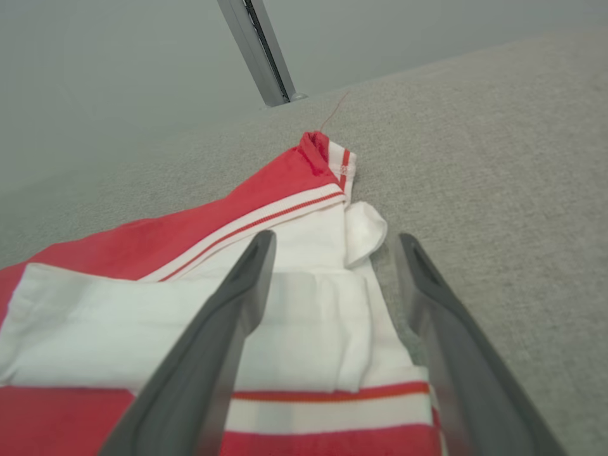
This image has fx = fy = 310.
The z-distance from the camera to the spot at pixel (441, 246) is 134mm.
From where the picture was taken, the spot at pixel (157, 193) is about 251mm away.
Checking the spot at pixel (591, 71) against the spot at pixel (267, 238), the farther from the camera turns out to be the spot at pixel (591, 71).
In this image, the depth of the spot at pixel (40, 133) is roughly 689mm.
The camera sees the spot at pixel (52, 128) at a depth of 677mm.
